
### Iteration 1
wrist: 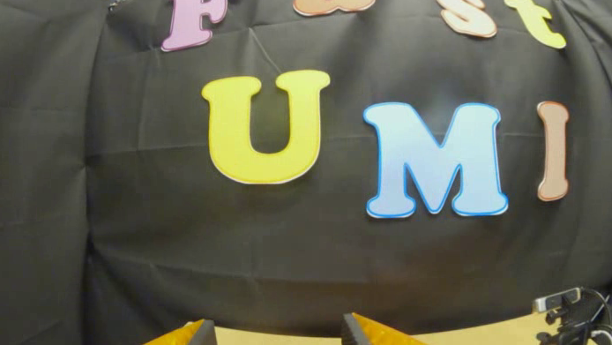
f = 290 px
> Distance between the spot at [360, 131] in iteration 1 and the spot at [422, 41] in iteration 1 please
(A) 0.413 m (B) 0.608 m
A

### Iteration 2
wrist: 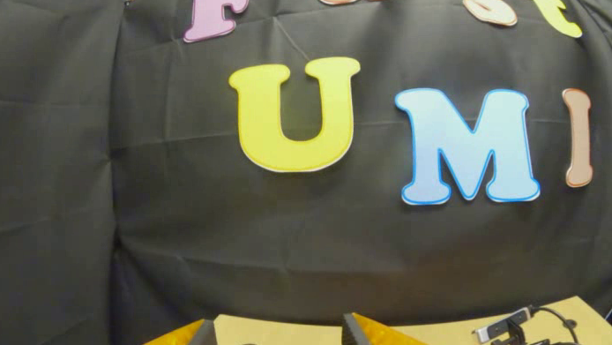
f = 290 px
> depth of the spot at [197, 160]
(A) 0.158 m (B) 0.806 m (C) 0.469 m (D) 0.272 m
B
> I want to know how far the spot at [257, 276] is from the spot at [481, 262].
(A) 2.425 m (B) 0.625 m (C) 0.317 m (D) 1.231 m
B

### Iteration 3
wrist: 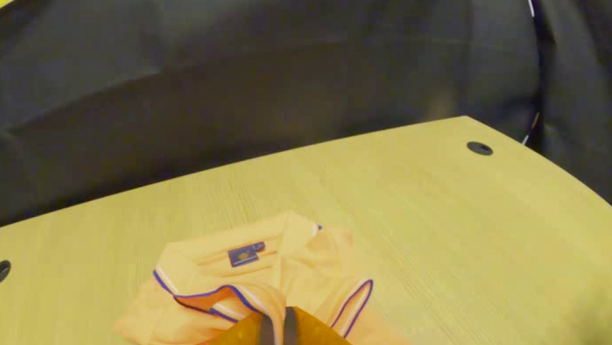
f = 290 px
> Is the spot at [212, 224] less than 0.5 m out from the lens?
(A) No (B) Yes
B
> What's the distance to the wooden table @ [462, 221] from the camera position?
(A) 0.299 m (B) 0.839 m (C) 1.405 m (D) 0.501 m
A
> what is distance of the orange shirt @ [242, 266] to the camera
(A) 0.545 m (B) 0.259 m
B

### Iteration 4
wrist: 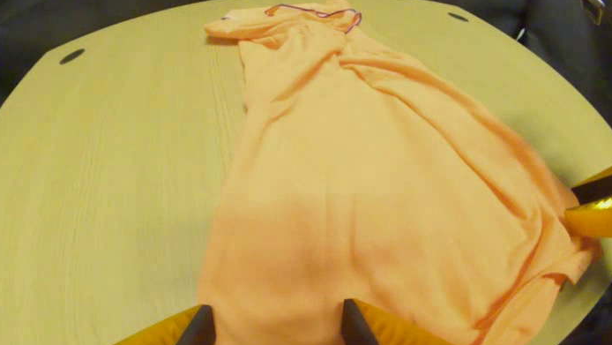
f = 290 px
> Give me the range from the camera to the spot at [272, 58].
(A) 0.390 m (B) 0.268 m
B
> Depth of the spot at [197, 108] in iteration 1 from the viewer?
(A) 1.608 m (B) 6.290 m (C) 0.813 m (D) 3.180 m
C

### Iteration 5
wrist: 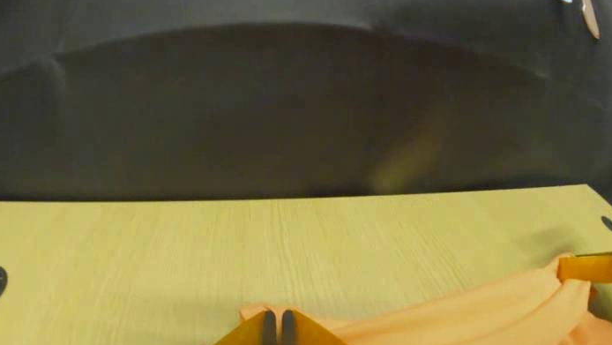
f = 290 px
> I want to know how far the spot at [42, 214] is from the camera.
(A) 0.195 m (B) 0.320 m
A
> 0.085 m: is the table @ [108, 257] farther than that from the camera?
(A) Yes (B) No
A
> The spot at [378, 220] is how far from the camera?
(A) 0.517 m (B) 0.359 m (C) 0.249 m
C
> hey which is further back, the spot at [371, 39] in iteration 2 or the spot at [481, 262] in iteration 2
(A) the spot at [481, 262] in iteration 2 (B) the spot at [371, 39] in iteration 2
B
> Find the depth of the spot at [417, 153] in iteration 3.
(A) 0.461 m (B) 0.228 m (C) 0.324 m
A
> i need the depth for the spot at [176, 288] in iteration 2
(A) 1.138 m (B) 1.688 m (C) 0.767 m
C
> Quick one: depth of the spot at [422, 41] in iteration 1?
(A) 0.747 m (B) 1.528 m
A
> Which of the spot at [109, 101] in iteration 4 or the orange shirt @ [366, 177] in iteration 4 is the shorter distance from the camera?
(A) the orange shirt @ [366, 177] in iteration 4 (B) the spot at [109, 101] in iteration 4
A
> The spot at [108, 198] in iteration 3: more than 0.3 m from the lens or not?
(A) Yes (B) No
A
